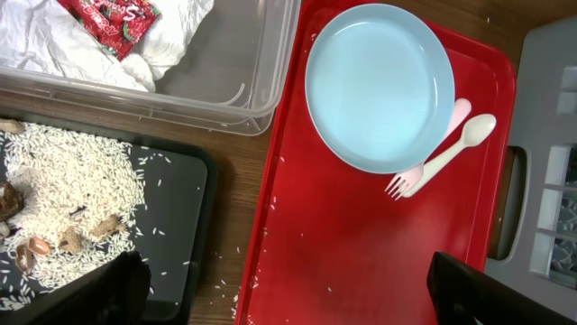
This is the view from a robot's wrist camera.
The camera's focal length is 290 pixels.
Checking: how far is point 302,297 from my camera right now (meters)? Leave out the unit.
0.32
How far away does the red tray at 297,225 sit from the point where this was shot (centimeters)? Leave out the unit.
32
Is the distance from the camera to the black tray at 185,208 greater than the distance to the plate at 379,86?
nope
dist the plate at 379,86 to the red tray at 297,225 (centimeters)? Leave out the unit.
18
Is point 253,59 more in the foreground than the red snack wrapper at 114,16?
nope
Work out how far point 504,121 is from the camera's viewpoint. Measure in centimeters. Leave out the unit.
38
